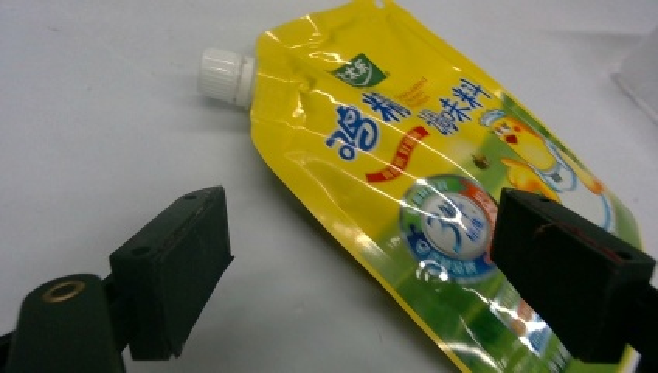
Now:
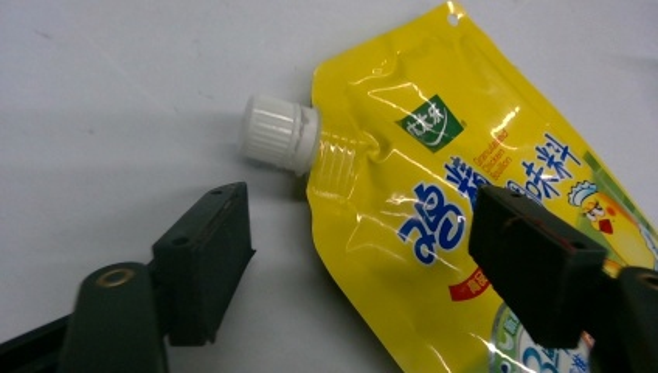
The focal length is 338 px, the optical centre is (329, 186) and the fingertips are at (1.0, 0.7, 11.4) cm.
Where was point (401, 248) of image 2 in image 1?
[328, 152]
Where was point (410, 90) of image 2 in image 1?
[339, 51]
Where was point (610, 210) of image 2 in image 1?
[516, 128]
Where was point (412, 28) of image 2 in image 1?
[342, 10]
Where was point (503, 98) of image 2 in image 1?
[424, 53]
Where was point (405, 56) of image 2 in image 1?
[337, 29]
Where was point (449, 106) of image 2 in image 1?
[374, 61]
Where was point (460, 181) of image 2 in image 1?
[374, 103]
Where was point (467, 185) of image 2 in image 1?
[381, 106]
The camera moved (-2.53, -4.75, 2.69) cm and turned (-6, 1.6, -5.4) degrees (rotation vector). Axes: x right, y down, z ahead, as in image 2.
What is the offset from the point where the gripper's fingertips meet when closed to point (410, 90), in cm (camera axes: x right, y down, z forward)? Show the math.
In image 1: (339, 51)
Lens distortion: small
With the camera's turn undone = (339, 51) rotated by (6, -1.6, 5.4) degrees = (345, 9)
Disparity in y = 9 - 90 = -81 px
Pixels from centre = 9 - 186 = -177 px
Depth = (focal length * move down - pixels from centre * move ahead) / disparity = (338 * (-4.75) - (-177) * 2.69) / (-81) = (-1605.5 - (-476.13)) / (-81) = -1129.37 / (-81) = 13.9 cm
Right of the camera = (x - centre x) * depth / focal length = (410 - 329) * 13.9 / 338 = 3.3 cm
Down from the camera = (y - centre y) * depth / focal length = (90 - 186) * 13.9 / 338 = -3.9 cm
From the fingertips = (right, down, depth) - fingertips = (3.3, -3.9, 13.9) - (1.0, 0.7, 11.4) = (2.3, -4.6, 2.5) cm
Would the fingertips close on that exact spot? no
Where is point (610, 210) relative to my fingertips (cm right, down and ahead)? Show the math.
In image 1: (516, 128)
Lens distortion: small
With the camera's turn undone = (516, 128) rotated by (6, -1.6, 5.4) degrees = (514, 110)
Disparity in y = 110 - 210 = -100 px
Pixels from centre = 110 - 186 = -76 px
Depth = (focal length * move down - pixels from centre * move ahead) / disparity = (338 * (-4.75) - (-76) * 2.69) / (-100) = (-1605.5 - (-204.44)) / (-100) = -1401.06 / (-100) = 14.0 cm
Right of the camera ~ 11.8 cm
Down from the camera ~ 1.0 cm
From the fingertips = (right, down, depth) - fingertips = (11.8, 1.0, 14.0) - (1.0, 0.7, 11.4) = (10.8, 0.3, 2.6) cm
Would the fingertips close on that exact spot? no
